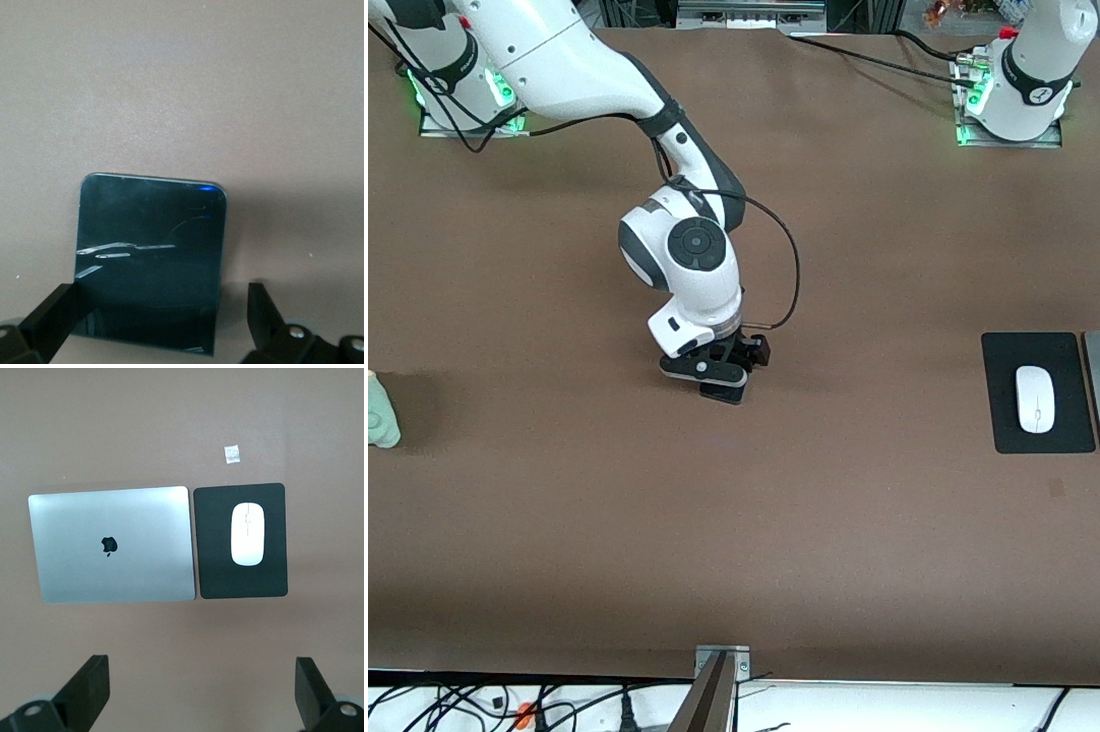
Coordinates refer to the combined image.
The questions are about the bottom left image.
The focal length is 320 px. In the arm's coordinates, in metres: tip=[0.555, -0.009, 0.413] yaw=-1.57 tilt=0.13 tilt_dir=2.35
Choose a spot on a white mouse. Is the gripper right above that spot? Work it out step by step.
White mouse: pixel (246, 533)
Where the gripper would land: (237, 538)
Offset right in the image ≈ 0.016 m
Offset up in the image ≈ 0.009 m
Image right, in the arm's axes = (cos(yaw), sin(yaw)) = (cos(-1.57), sin(-1.57)) = (0.001, -1.000)
Image up, in the arm's axes = (-sin(yaw), cos(yaw)) = (1.000, 0.001)
Move = offset right · image right + offset up · image up = 0.016 · (0.001, -1.000) + 0.009 · (1.000, 0.001) = (0.009, -0.016) m
New position = tip + move = (0.555, -0.009) + (0.009, -0.016) = (0.564, -0.025) m
Length of the move = √(0.009² + (-0.016)²) = 0.018 m
Lined up (within 0.02 m)? 0.018 < 0.02, so yes
